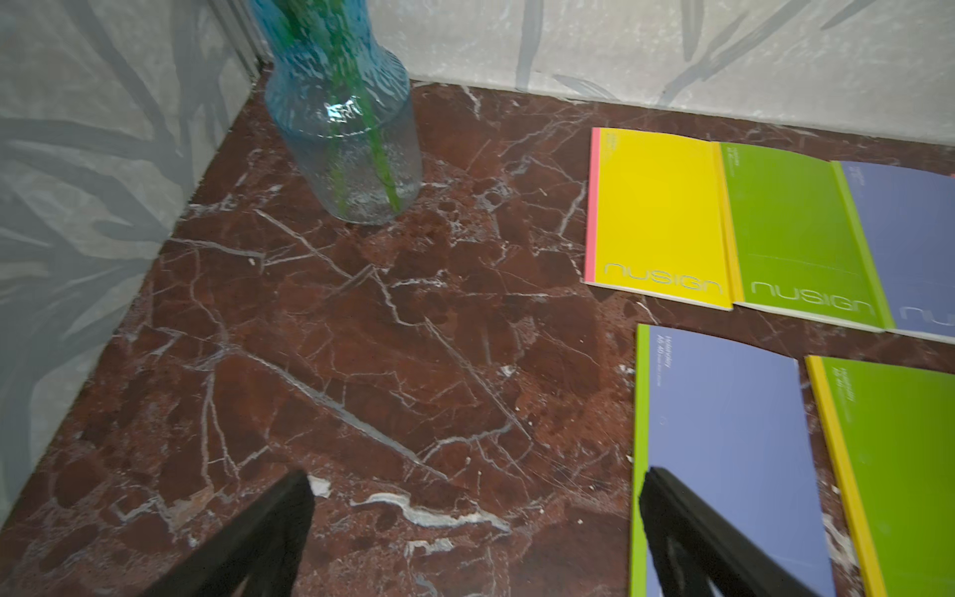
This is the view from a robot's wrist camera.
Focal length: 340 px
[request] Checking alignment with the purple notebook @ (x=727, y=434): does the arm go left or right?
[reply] I'd say right.
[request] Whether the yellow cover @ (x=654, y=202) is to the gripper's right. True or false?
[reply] True.
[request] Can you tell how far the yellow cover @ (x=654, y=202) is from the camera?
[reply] Maybe 15.1 inches.
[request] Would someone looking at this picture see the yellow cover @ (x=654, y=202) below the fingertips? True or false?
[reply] False.
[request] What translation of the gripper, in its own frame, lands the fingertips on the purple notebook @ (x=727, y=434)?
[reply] Go 8.7 inches right, 5.6 inches down and 5.8 inches forward.
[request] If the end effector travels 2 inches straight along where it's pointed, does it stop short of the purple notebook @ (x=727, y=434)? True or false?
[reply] True.
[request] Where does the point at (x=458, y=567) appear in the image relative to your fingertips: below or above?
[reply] In the image, the point at (x=458, y=567) is below the fingertips.
